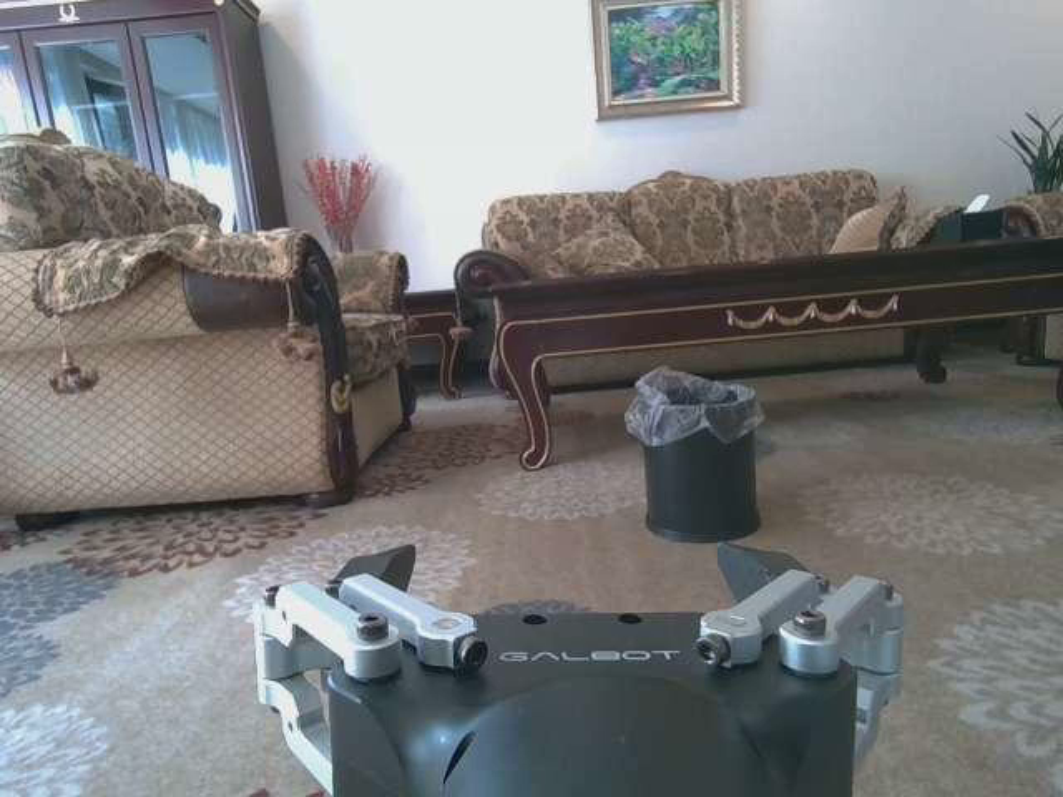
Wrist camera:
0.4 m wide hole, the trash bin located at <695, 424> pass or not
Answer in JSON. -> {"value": true}
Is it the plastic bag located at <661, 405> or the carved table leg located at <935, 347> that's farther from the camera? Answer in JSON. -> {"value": "carved table leg"}
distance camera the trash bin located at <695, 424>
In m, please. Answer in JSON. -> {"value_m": 1.18}
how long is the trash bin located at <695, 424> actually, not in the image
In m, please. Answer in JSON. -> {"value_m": 0.33}
